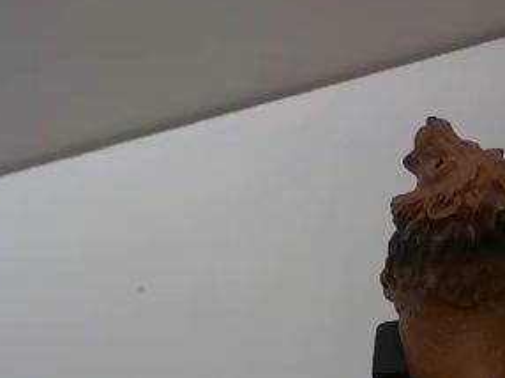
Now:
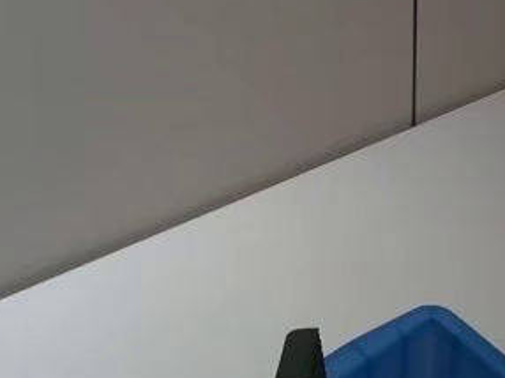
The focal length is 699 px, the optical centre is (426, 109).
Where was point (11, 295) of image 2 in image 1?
[306, 87]
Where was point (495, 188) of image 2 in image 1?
out of view
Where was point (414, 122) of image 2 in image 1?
out of view
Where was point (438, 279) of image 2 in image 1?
out of view
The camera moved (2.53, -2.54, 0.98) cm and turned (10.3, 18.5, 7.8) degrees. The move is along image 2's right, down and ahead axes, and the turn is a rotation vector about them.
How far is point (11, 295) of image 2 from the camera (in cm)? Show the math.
Same point in image 1: (306, 87)
Lens distortion: too large to triangulate
Estimated depth ≈ 44.6 cm
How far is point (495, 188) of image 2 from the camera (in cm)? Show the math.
Same point in image 1: out of view, so can't triangulate
Estimated depth ≈ 56.3 cm
